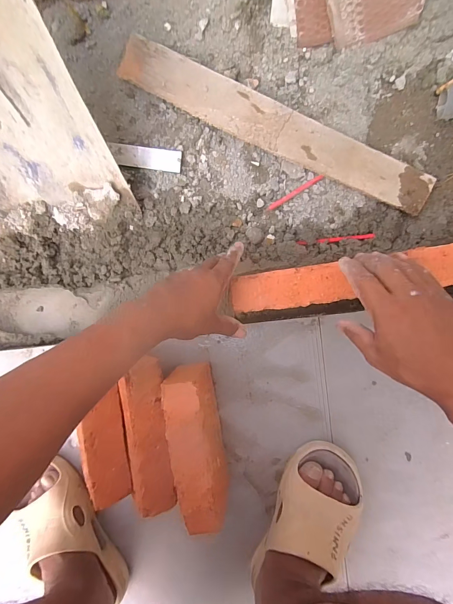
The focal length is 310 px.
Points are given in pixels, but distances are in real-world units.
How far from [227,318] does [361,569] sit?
17.00 inches

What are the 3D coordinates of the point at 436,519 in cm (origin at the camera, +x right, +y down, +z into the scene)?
(30.3, 31.5, 44.6)

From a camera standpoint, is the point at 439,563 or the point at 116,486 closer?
the point at 116,486

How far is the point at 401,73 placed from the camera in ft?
1.499

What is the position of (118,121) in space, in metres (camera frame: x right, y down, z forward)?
(-0.171, -0.285, 0.486)

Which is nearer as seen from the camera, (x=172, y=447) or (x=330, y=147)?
(x=172, y=447)

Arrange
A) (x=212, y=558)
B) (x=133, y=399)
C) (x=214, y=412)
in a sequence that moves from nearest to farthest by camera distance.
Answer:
(x=133, y=399)
(x=214, y=412)
(x=212, y=558)

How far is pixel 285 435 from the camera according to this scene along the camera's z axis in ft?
1.502

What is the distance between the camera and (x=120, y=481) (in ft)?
1.296

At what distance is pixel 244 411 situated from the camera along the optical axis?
1.504 ft

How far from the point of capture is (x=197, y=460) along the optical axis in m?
0.370

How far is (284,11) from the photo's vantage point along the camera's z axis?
0.425 meters

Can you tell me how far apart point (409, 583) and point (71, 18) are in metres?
0.960

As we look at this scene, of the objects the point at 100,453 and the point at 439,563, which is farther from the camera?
the point at 439,563

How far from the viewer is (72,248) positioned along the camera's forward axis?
0.541 m

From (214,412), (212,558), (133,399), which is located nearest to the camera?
(133,399)

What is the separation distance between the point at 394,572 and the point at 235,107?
0.717 m

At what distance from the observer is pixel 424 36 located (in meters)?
0.430

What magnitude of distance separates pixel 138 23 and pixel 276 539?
761 mm

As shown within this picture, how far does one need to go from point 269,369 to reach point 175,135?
390mm

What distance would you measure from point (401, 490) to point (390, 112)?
22.01 inches

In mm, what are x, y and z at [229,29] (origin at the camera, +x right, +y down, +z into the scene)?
(4, -389, 441)

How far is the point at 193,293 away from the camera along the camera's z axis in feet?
1.054
